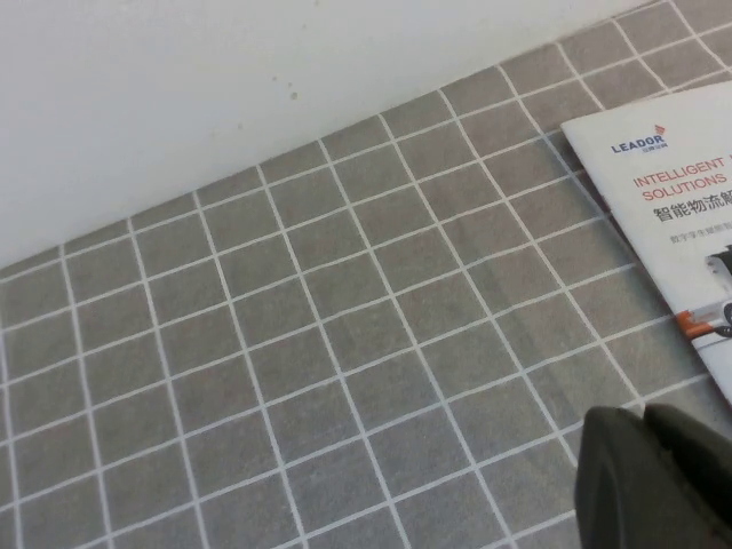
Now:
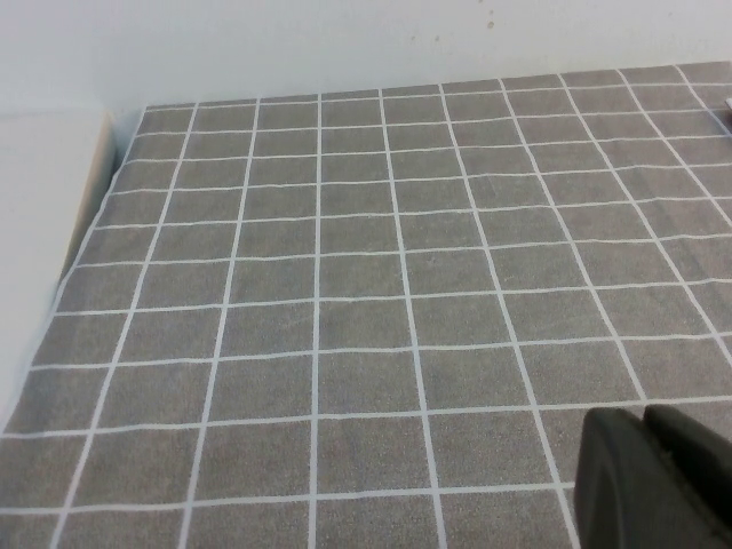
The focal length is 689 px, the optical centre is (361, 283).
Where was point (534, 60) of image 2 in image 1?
[352, 109]
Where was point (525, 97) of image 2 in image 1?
[355, 168]
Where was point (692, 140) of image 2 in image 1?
[534, 194]
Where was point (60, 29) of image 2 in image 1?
out of view
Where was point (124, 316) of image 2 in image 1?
out of view
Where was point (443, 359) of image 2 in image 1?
out of view
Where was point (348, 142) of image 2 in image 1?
[181, 297]
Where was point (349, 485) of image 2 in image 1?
out of view
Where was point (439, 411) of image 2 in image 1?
out of view
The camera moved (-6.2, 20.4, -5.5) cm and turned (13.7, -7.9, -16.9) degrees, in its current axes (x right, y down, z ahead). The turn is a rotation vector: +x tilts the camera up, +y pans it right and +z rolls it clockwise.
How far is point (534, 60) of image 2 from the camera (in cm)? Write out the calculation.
Match in image 1: (352, 109)
Lens distortion: small
With the camera's turn undone = (352, 109) rotated by (-13.7, 7.9, 16.9) degrees = (472, 293)
Shift in y = 293 − 60 = 233 px
Pixels from centre = 293 − 283 = 10 px
Depth = (focal length × move down − pixels from centre × move ahead) / shift = (689 × 20.4 − 10 × (-5.5)) / 233 = (14055.6 − (-55)) / 233 = 14110.6 / 233 = 60.6 cm
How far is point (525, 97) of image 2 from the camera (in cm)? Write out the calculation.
Match in image 1: (355, 168)
Lens distortion: small
With the camera's turn undone = (355, 168) rotated by (-13.7, 7.9, 16.9) degrees = (459, 349)
Shift in y = 349 − 97 = 252 px
Pixels from centre = 349 − 283 = 66 px
Depth = (focal length × move down − pixels from centre × move ahead) / shift = (689 × 20.4 − 66 × (-5.5)) / 252 = (14055.6 − (-363)) / 252 = 14418.6 / 252 = 57.2 cm
